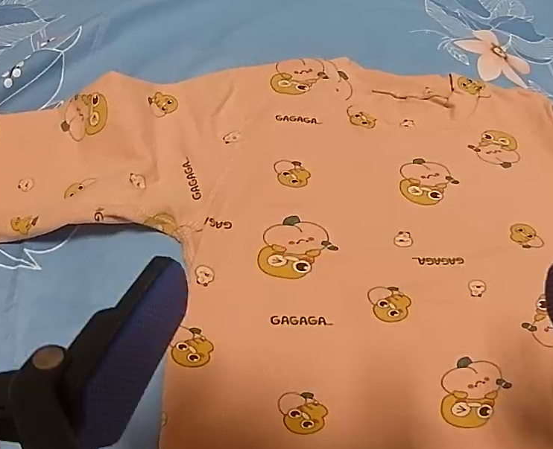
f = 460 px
the surface at (475, 108) observed depth: 0.370 m.
the surface at (224, 274) vs the surface at (297, 75) nearer camera: The surface at (224, 274).
closer to viewer the surface at (118, 398) vs the surface at (119, 174): The surface at (118, 398).
distance from camera to the surface at (318, 16): 0.433 m.
3D dist the surface at (224, 274) to the surface at (475, 108): 0.263 m.
